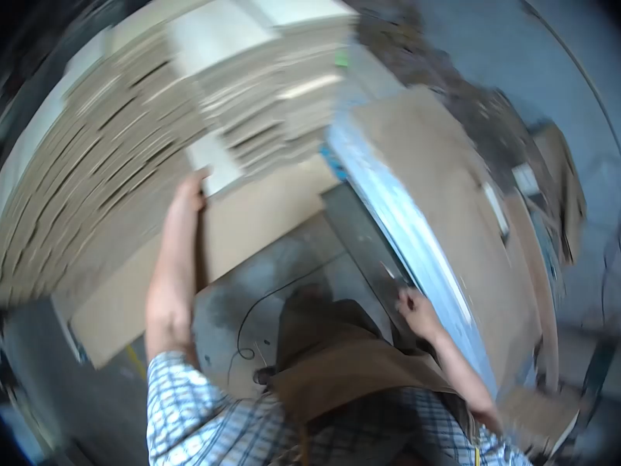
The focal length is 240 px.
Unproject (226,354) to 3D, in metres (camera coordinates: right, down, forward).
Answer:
(-0.562, 0.784, 1.342)

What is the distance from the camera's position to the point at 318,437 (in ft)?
0.516

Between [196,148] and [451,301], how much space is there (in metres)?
0.830

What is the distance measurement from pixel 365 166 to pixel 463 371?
569 mm

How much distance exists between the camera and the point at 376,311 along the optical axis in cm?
139.9

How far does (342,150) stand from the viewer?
0.641 metres

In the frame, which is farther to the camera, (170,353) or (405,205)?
(405,205)

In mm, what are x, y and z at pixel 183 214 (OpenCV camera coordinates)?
(-241, -37, 407)

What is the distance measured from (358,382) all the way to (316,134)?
49.2 cm

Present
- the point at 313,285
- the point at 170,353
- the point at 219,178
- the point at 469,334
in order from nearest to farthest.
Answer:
the point at 170,353 → the point at 219,178 → the point at 469,334 → the point at 313,285

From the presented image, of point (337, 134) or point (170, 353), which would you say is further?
point (337, 134)

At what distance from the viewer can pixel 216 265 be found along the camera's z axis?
56.8cm

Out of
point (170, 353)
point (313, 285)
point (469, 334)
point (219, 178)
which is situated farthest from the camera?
point (313, 285)

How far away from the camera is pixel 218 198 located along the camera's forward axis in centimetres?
57.9

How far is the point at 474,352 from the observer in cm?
59.9

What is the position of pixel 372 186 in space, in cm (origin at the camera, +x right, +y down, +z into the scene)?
(16.7, -12.7, 62.8)

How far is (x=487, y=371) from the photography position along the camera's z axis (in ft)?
1.928

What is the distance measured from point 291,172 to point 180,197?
29.8cm

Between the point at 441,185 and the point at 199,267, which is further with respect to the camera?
the point at 441,185

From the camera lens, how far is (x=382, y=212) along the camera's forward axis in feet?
2.055

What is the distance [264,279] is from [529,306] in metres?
1.375

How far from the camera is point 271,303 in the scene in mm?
1405

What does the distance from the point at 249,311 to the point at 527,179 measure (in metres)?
1.614
